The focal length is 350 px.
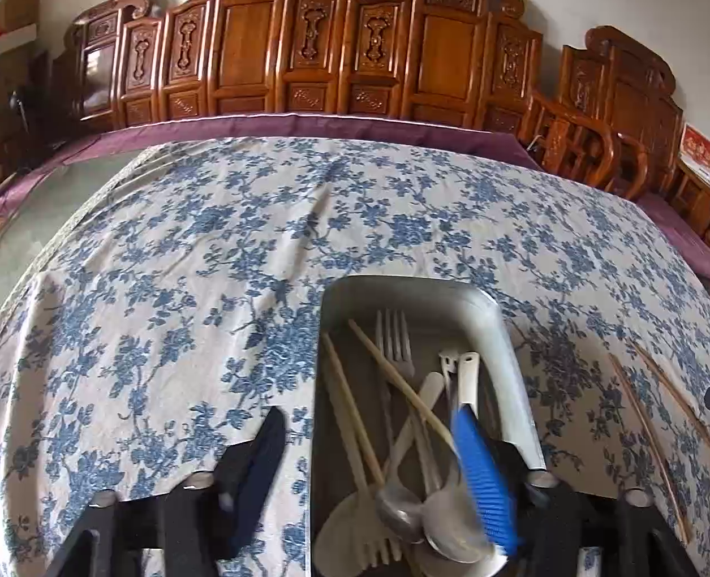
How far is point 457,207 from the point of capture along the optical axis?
1.420 ft

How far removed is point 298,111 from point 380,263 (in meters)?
1.02

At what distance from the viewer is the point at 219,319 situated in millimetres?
271

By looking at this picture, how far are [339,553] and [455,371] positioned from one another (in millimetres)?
152

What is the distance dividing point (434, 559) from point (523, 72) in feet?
4.55

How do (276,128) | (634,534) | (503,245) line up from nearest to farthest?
(634,534)
(503,245)
(276,128)

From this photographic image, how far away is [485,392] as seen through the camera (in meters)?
0.23

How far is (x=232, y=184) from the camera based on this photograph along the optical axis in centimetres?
44.3

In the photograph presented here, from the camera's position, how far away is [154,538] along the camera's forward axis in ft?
0.19

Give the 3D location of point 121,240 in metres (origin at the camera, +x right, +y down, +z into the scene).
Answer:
(-0.279, -0.064, 0.347)

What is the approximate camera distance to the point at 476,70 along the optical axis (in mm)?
1002

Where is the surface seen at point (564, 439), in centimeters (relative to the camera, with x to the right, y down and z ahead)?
(15.8, 11.0, 20.8)

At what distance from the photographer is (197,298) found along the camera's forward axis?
287 millimetres

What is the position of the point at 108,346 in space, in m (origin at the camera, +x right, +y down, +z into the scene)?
(-0.212, 0.043, 0.241)

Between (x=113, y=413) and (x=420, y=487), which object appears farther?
(x=113, y=413)

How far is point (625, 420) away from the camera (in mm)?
217

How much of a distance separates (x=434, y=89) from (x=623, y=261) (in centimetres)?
93.3

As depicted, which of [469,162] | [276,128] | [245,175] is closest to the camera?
[245,175]

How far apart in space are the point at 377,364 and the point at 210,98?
4.166ft

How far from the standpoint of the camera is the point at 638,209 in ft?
1.90

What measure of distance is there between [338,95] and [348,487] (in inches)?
47.28

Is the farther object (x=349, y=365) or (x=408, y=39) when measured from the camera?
(x=408, y=39)

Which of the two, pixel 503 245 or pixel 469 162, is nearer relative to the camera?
pixel 503 245
